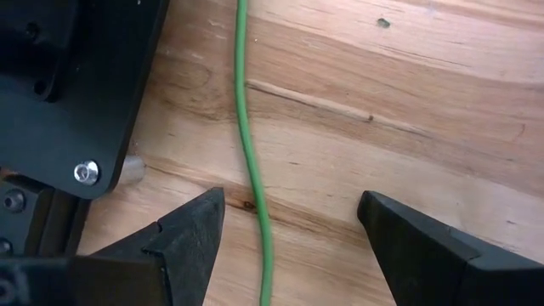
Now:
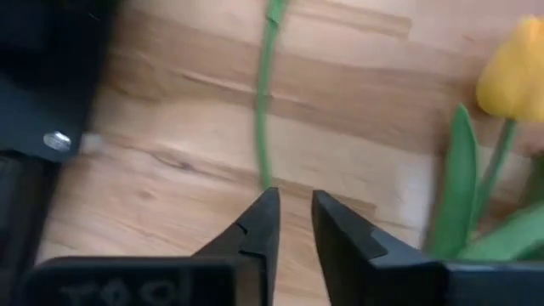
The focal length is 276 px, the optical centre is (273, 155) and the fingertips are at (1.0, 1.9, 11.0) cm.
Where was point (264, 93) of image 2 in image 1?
[361, 113]
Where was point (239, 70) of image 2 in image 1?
[327, 80]
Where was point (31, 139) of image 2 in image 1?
[61, 172]
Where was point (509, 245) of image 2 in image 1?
out of view
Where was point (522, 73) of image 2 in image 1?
out of view
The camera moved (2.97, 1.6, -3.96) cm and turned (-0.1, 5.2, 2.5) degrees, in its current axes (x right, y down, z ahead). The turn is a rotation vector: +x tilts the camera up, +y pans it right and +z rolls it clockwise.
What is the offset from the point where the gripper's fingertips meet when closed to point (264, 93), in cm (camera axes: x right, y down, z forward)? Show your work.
In image 1: (361, 113)
Lens distortion: small
Corrected for the turn = (361, 113) rotated by (0.1, -5.2, -2.5) degrees = (332, 110)
Parallax in x = 332 - 264 = 68 px
Pixels from centre = 332 - 273 = 59 px
Depth = (focal length * move right - pixels from centre * move ahead) / parallax = (276 * 2.97 - 59 * (-3.96)) / 68 = (819.72 - (-233.64)) / 68 = 1053.36 / 68 = 15.5 cm
Right of the camera = (x - centre x) * depth / focal length = (264 - 273) * 15.5 / 276 = -0.5 cm
Down from the camera = (y - centre y) * depth / focal length = (93 - 155) * 15.5 / 276 = -3.5 cm
From the fingertips = (right, down, depth) - fingertips = (-0.5, -3.5, 15.5) - (1.0, 1.9, 11.0) = (-1.5, -5.4, 4.5) cm
Between the fingers? no
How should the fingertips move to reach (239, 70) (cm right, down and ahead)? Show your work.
In image 1: (327, 80)
Lens distortion: small
Corrected for the turn = (327, 80) rotated by (0.1, -5.2, -2.5) degrees = (298, 79)
Parallax in x = 298 - 239 = 59 px
Pixels from centre = 298 - 273 = 25 px
Depth = (focal length * move right - pixels from centre * move ahead) / parallax = (276 * 2.97 - 25 * (-3.96)) / 59 = (819.72 - (-99)) / 59 = 918.72 / 59 = 15.6 cm
Right of the camera = (x - centre x) * depth / focal length = (239 - 273) * 15.6 / 276 = -1.9 cm
Down from the camera = (y - centre y) * depth / focal length = (70 - 155) * 15.6 / 276 = -4.8 cm
From the fingertips = (right, down, depth) - fingertips = (-1.9, -4.8, 15.6) - (1.0, 1.9, 11.0) = (-2.9, -6.7, 4.6) cm
Between the fingers? no
